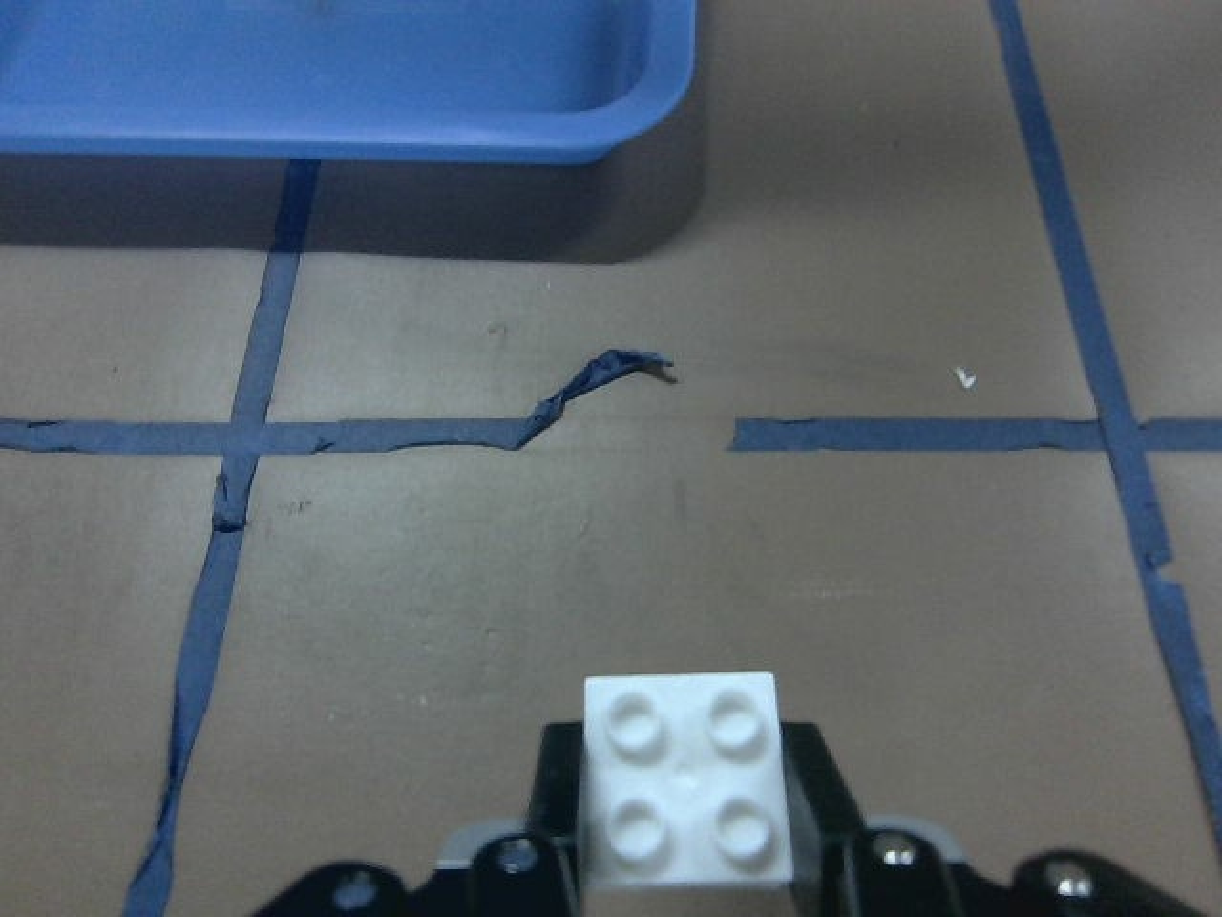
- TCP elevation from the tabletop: 0.067m
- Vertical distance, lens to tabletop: 0.237m
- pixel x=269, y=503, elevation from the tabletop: 0.000m
